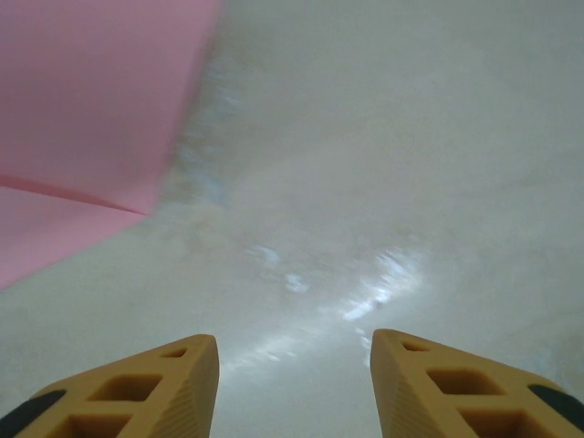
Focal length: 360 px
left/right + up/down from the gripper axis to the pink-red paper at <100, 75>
Left by 8.4 centimetres / up by 6.0 centimetres
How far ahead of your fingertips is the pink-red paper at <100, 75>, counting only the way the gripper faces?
About 9.7 centimetres
